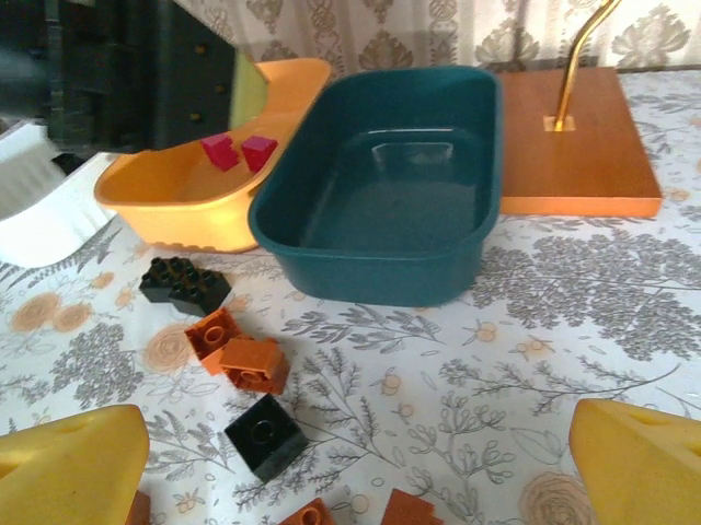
What forward advance puts the fingertips level with the black lego at (266, 434), in centimeters? Leave out the unit. 9.8
What forward advance puts the fingertips level with the orange-yellow tray at (164, 191), in centimeters? Leave out the unit. 34.2
What forward advance puts the fingertips level with the black double brick at (184, 284), in centimeters? Leave out the unit. 21.5
Move the end effector until it points at the black lego at (266, 434) — how far in each direction, sideways and vertical, in centimeters? left 4.7, then down 10.8
Work out how far left or right the black double brick at (184, 284) is from the claw. Report lengths in centimeters. left 12.7
